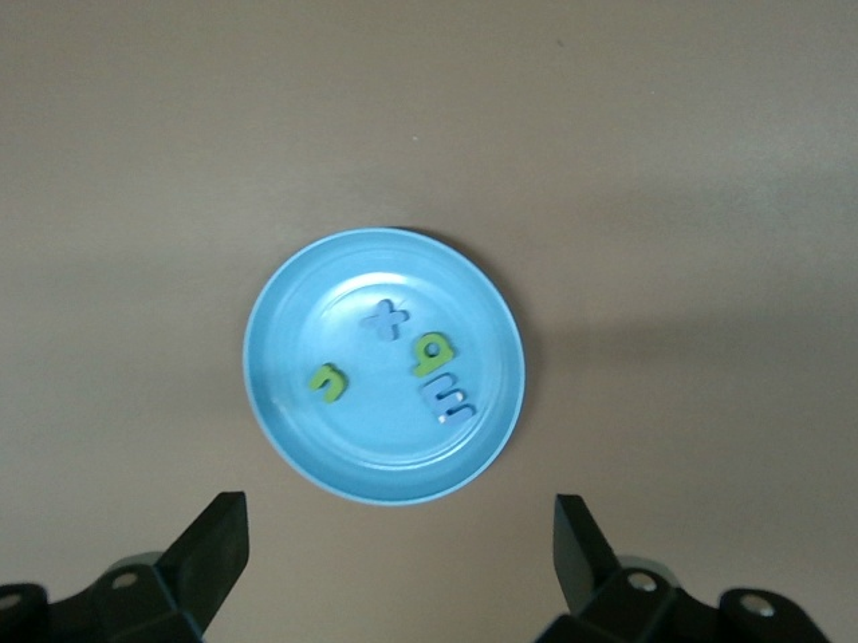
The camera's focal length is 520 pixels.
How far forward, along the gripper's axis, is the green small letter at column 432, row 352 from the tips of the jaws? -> Roughly 0.212 m ahead of the tips.
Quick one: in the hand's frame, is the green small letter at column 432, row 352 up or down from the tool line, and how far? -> Estimate: 0.025 m up.
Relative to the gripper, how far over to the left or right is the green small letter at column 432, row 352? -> It's 0.009 m right.
